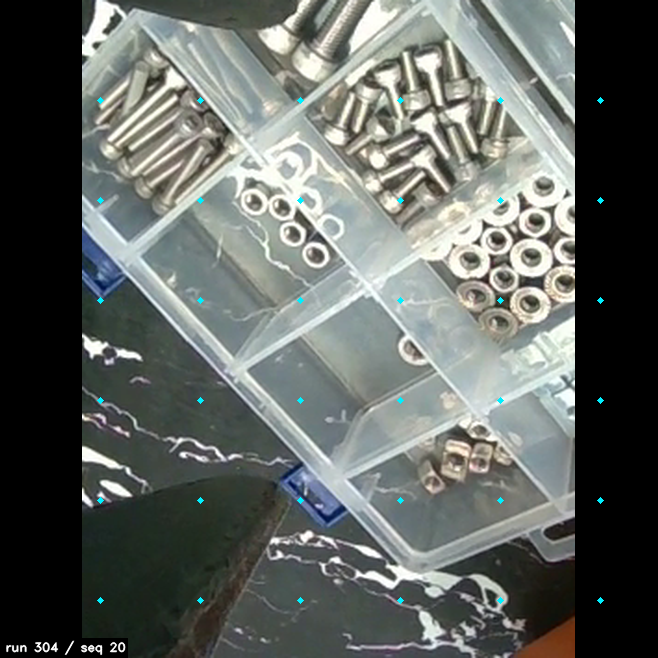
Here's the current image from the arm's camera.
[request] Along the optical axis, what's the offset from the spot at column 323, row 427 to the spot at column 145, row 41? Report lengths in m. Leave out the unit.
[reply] -0.054
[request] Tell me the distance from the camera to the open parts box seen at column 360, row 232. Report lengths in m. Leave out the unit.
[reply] 0.255
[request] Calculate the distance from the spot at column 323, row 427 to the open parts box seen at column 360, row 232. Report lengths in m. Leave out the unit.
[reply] 0.073
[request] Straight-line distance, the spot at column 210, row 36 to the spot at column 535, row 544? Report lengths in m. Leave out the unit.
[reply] 0.225
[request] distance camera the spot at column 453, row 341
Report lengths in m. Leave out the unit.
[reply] 0.259
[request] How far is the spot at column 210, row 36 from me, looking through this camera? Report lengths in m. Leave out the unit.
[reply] 0.223
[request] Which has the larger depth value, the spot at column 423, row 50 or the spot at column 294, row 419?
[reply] spot at column 294, row 419
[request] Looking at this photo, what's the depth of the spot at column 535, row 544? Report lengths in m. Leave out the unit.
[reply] 0.319
